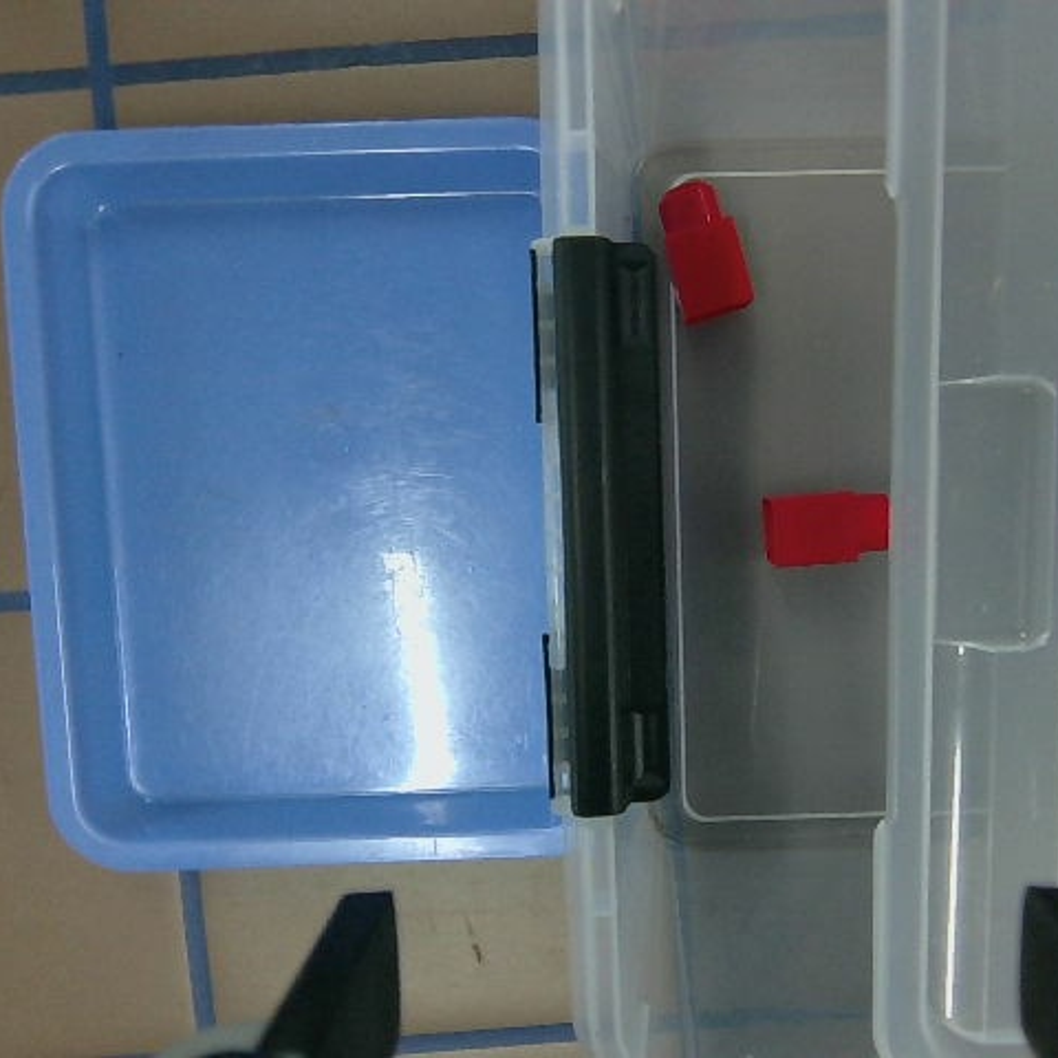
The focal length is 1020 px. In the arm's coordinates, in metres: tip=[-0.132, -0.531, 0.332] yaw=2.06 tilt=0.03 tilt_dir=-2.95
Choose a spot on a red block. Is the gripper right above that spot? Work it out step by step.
Red block: pixel (818, 527)
Going straight down, the gripper lands at: (671, 673)
Error right in the picture: about 0.070 m
Error up in the picture: about 0.035 m
Picture right, in the arm's axes = (cos(yaw), sin(yaw)) = (cos(2.06), sin(2.06)) = (-0.470, 0.883)
Picture up, in the arm's axes = (-sin(yaw), cos(yaw)) = (-0.883, -0.470)
Move = error right * picture right + error up * picture up = 0.070 * (-0.470, 0.883) + 0.035 * (-0.883, -0.470) = (-0.064, 0.045) m
Target = tip + move = (-0.132, -0.531) + (-0.064, 0.045) = (-0.196, -0.486) m
Distance to move = sqrt((-0.064)^2 + 0.045^2) = 0.078 m
Lined up (within 0.02 m)? 0.078 >= 0.02, so no
